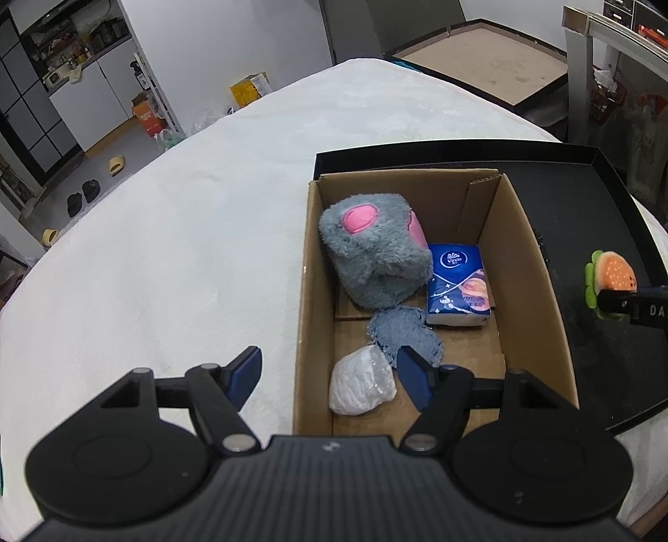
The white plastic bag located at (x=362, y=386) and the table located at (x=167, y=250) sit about 325 mm from each other.
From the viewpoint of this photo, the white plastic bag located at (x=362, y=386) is 191 mm away.
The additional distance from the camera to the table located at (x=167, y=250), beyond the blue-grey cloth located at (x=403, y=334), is 155 mm.
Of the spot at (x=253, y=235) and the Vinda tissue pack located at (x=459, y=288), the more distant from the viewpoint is the spot at (x=253, y=235).
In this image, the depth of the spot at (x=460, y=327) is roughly 244 mm.
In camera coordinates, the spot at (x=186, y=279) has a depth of 346 mm.
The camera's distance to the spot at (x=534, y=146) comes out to 316 mm.
